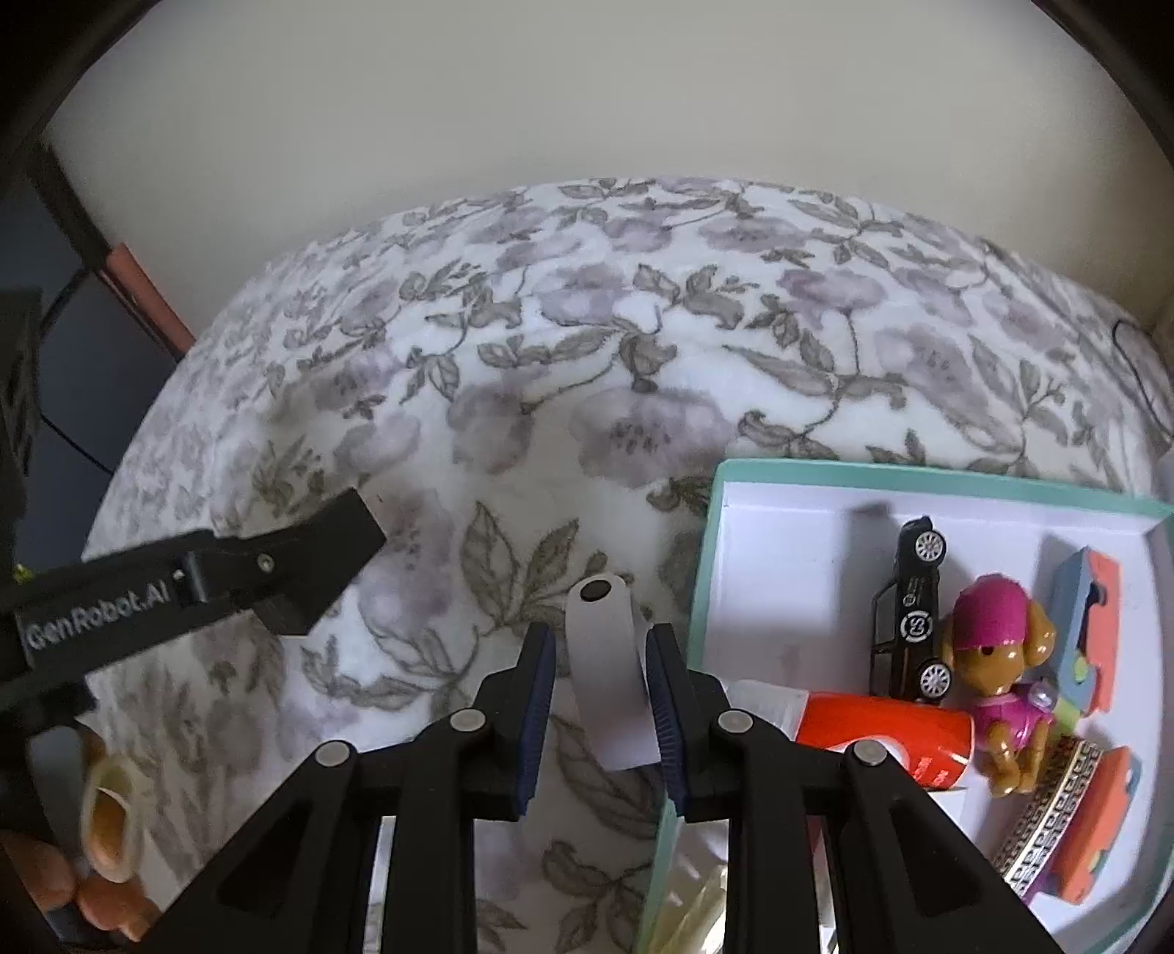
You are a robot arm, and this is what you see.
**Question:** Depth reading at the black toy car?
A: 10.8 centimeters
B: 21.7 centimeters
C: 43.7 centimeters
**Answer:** A

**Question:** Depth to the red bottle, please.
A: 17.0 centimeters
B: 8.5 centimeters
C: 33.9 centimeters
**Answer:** B

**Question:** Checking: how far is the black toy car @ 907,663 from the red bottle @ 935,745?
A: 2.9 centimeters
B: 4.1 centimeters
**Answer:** A

